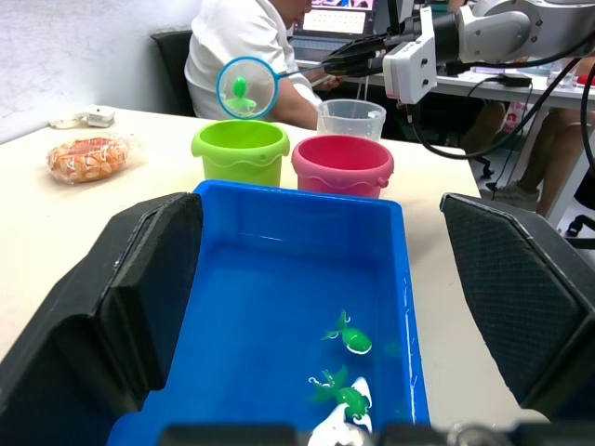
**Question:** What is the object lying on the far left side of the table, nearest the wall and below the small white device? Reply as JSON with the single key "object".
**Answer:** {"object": "packaged bread"}

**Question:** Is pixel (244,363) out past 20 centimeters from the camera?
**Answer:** yes

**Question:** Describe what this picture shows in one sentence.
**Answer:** A robot arm holds a small round net with a green toy fish over a table with a blue tray containing more toy fish, a green and a pink bucket, and a clear cup, while a person in a white shirt sits in the background.

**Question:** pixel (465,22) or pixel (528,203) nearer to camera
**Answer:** pixel (465,22)

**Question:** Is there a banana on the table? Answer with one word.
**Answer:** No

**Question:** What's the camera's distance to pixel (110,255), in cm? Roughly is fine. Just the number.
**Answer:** 6

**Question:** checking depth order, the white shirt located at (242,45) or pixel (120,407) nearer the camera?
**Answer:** pixel (120,407)

